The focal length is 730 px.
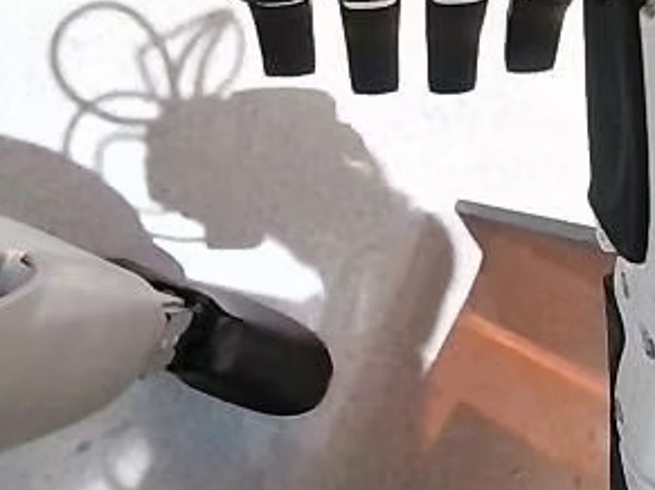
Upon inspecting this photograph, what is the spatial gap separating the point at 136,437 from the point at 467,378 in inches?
9.01

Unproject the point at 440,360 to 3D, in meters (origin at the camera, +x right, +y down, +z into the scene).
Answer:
(0.083, 0.084, 0.546)

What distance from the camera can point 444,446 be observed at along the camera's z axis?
1.801 feet

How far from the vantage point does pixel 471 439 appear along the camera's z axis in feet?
1.813

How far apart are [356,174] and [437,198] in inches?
2.53

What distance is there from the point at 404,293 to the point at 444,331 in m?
0.043

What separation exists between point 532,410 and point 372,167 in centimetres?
21.9

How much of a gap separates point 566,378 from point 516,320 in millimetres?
60

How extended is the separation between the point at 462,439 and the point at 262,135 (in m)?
0.263

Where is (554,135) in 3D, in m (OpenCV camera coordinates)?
(0.178, -0.085, 0.554)

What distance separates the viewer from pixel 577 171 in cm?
55.7

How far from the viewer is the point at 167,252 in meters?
0.507

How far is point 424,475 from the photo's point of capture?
0.546 m

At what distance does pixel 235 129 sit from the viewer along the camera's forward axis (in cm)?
51.1

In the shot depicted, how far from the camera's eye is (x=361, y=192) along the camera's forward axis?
1.735 ft

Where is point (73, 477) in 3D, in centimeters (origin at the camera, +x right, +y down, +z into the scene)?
(-15.6, 14.1, 50.2)

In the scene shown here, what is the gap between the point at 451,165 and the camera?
0.540 metres

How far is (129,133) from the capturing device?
499mm
